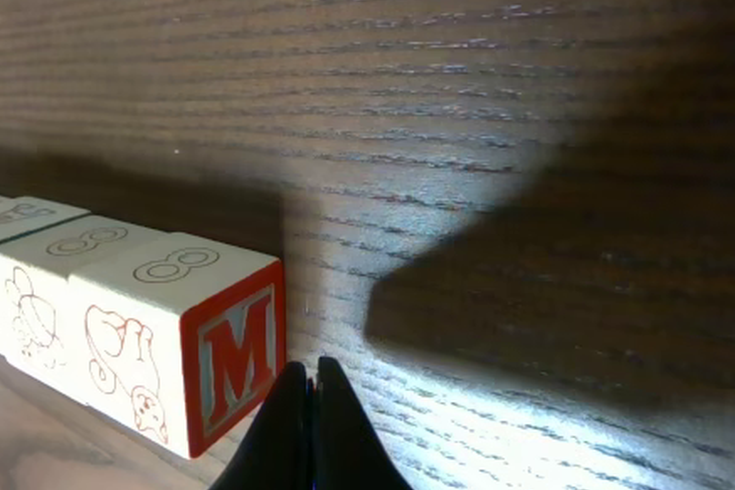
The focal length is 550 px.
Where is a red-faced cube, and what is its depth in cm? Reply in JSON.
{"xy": [180, 300], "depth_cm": 9.3}
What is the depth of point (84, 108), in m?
0.136
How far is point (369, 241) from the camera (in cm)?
10.0
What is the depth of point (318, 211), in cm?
10.4
